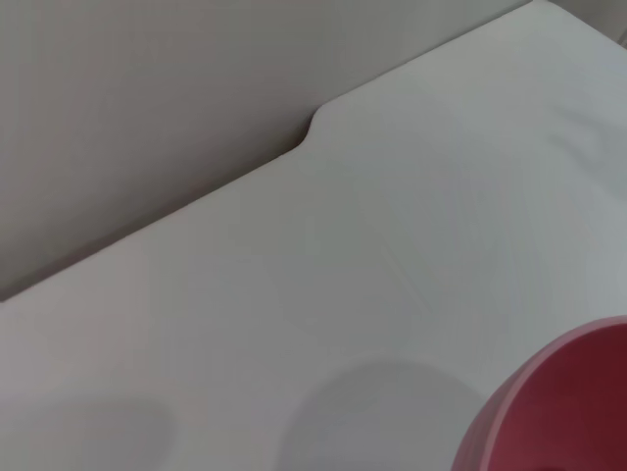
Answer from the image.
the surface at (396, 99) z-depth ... 49.6 cm
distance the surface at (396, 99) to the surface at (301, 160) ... 12.0 cm
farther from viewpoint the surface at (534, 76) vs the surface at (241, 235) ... the surface at (534, 76)
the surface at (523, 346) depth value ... 36.1 cm
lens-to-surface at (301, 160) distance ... 42.8 cm
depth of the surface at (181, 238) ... 36.3 cm
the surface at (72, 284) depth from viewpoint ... 32.9 cm
